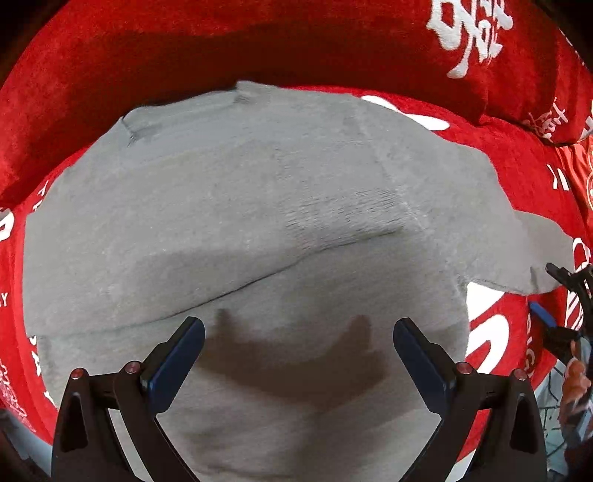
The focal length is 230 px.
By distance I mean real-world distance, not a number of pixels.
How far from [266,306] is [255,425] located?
0.271 ft

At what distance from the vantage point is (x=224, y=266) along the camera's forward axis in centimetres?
14.0

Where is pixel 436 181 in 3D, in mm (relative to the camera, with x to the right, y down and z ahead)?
(120, -61, 166)

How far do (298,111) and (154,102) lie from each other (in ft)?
0.48

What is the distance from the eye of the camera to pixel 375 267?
0.477 feet

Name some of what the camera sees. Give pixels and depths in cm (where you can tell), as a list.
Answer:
- sleeve (534, 252)
- red cover (259, 45)
- grey garment (237, 230): 14.6 cm

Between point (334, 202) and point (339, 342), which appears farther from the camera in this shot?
point (334, 202)

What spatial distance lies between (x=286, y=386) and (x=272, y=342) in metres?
0.03

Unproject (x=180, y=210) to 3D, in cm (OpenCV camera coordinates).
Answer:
(-8.4, -3.0, 14.7)

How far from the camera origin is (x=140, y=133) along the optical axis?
0.16m

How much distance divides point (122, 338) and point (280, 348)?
118mm

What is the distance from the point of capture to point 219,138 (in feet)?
0.54

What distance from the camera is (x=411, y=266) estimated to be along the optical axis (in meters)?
0.15

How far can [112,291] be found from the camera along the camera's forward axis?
0.423 feet

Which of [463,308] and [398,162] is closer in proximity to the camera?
[463,308]

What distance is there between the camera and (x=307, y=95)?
0.18 metres

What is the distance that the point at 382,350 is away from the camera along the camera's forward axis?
0.13m

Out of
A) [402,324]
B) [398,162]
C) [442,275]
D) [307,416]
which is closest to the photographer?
[402,324]
